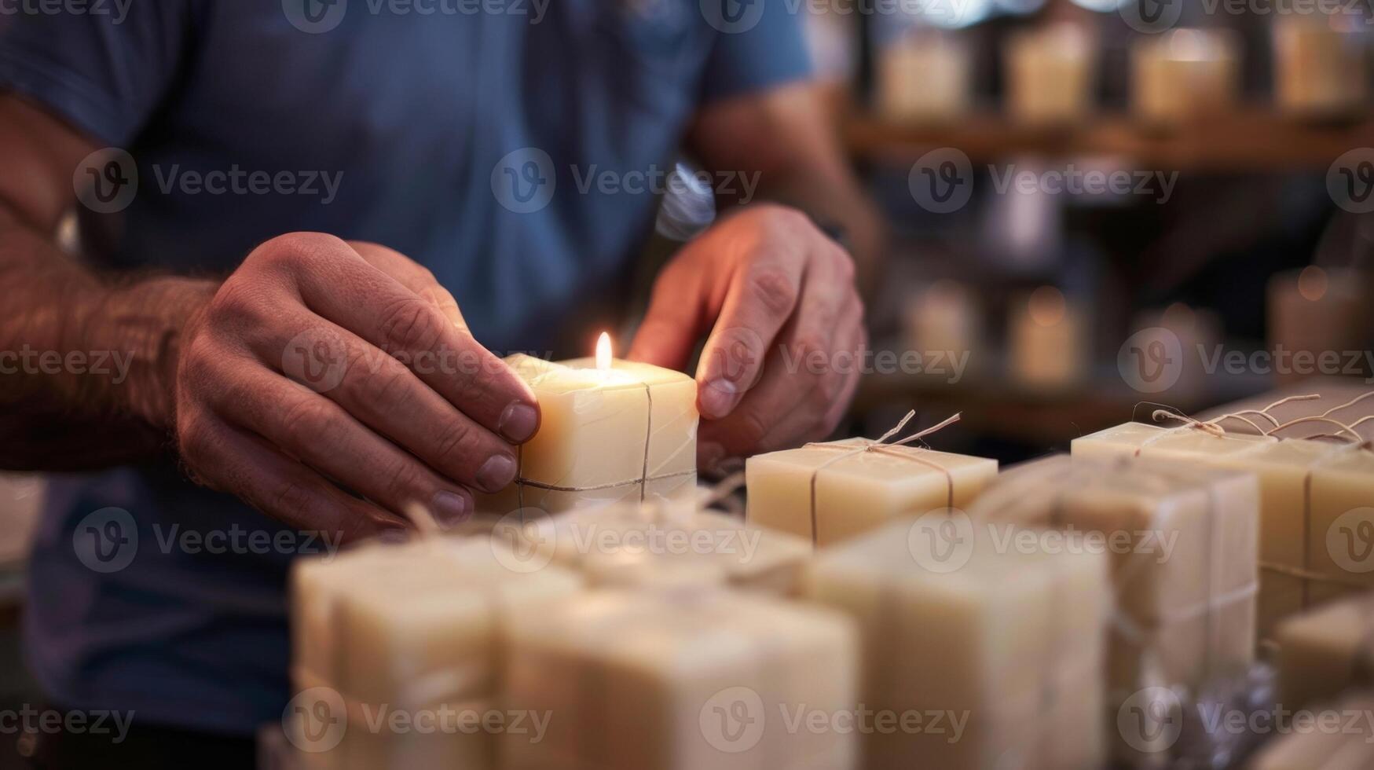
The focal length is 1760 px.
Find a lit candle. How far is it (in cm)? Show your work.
Location: (602, 434)
Edges: (478, 500), (695, 407)
Apparent size = sqrt((695 - 478)**2 + (500 - 407)**2) = 236 px
Actual size ~ 7.6 cm
Distance = focal length * actual size / apparent size = 1760 * 7.6 / 236 = 56.7 cm
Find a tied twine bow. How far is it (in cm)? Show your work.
Location: (881, 450)
Edges: (811, 483), (962, 414)
Apparent size = sqrt((962 - 811)**2 + (483 - 414)**2) = 166 px
Actual size ~ 5.1 cm
Distance = focal length * actual size / apparent size = 1760 * 5.1 / 166 = 54.1 cm
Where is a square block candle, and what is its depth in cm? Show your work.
Location: (662, 548)
Edges: (495, 531), (805, 559)
Apparent size = sqrt((805 - 495)**2 + (559 - 531)**2) = 311 px
Actual size ~ 8.0 cm
Distance = focal length * actual size / apparent size = 1760 * 8.0 / 311 = 45.3 cm
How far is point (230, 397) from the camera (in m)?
0.553
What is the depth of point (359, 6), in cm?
75.8
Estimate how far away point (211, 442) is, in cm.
56.2
